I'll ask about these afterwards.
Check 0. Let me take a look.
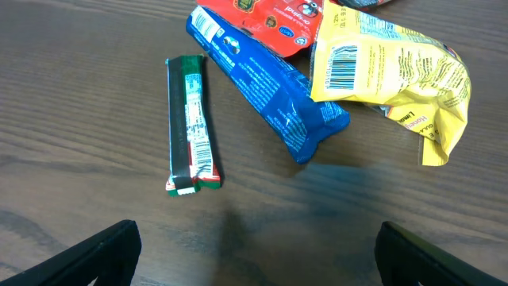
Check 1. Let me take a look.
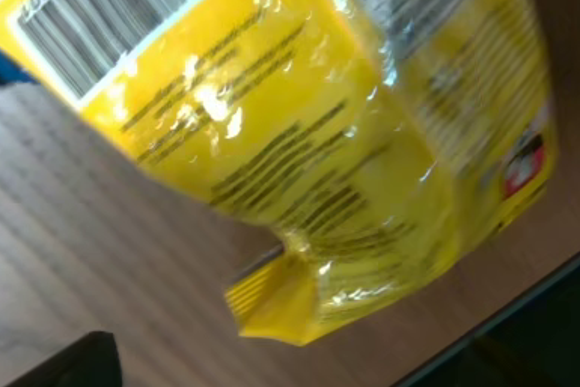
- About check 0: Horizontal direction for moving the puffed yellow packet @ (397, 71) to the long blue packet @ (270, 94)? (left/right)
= left
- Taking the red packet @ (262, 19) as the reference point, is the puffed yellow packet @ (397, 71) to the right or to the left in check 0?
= right
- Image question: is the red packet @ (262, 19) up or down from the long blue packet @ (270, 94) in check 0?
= up
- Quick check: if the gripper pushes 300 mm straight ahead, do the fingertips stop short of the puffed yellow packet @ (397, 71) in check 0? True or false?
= false
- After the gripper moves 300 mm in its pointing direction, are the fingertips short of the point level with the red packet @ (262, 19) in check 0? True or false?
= false
